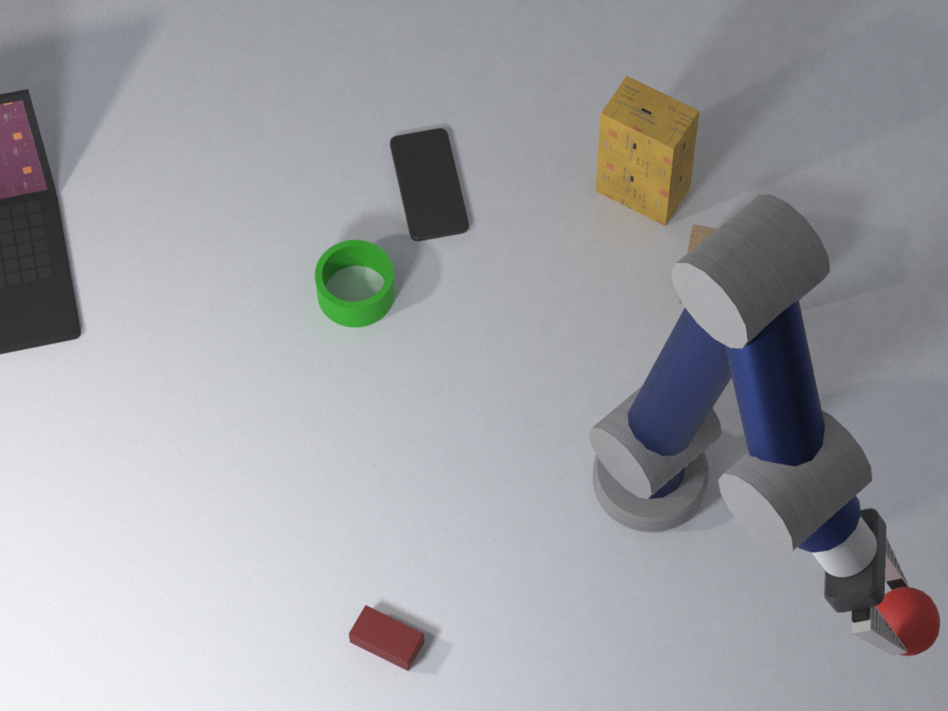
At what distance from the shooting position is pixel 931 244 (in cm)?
312.0

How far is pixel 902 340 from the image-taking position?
3060 mm

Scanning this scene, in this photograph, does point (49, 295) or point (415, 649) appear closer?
point (415, 649)

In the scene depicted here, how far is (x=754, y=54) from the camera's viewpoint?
3251mm

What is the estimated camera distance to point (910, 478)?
2.977 m

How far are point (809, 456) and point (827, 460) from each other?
19 millimetres

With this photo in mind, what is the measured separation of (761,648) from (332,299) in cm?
64.4

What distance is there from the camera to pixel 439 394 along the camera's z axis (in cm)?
303.4

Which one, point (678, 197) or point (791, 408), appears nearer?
point (791, 408)

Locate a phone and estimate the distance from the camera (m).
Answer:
[429, 185], 3.157 m

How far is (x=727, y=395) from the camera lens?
3.029 metres

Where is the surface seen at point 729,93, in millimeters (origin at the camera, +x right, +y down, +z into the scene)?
(318, -326, 3224)

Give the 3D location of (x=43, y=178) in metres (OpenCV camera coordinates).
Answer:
(-0.520, -0.214, 3.126)

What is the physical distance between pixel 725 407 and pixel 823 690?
1.187 feet

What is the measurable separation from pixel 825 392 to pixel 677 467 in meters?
0.280

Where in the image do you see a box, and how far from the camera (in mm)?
[646,150], 3016 mm

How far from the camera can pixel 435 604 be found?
9.551ft

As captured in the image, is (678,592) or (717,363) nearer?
(717,363)

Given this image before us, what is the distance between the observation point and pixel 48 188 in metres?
3.145
